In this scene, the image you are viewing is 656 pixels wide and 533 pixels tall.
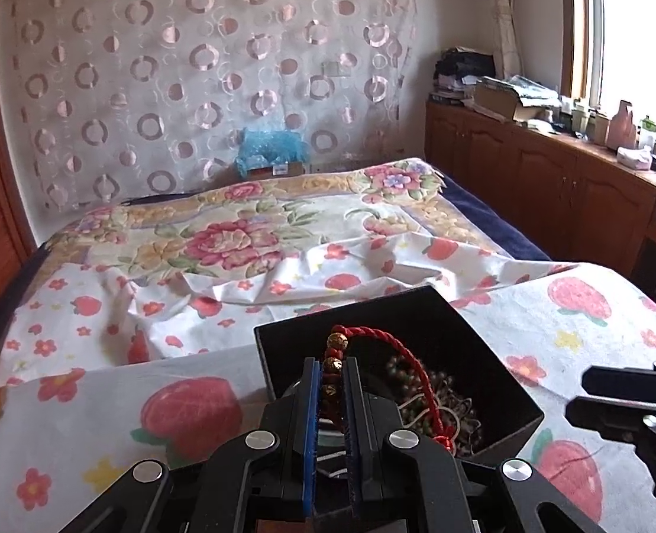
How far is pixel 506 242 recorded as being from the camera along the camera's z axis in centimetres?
96.6

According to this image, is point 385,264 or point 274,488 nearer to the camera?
point 274,488

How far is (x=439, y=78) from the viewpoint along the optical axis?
1939 mm

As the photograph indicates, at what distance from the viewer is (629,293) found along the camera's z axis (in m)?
0.320

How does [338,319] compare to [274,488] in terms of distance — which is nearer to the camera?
[274,488]

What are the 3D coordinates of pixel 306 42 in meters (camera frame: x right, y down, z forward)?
(-0.115, -1.201, 1.683)

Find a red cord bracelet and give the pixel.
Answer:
(420,374)

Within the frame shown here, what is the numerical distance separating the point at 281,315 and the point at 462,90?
1782 millimetres

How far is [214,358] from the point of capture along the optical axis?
27.4cm

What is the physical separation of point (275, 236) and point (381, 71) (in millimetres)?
1382

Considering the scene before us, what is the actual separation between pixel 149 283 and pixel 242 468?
0.889m

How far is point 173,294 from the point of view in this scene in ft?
2.604

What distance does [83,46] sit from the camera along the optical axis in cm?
128.7

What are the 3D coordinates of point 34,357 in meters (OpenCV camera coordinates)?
(-0.556, 0.165, 0.507)

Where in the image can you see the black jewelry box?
(456, 332)

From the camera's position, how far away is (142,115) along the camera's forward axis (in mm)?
1605

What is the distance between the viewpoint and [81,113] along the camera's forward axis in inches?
57.97

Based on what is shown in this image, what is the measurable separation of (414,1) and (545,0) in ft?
2.528

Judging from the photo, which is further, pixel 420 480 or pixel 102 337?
pixel 102 337
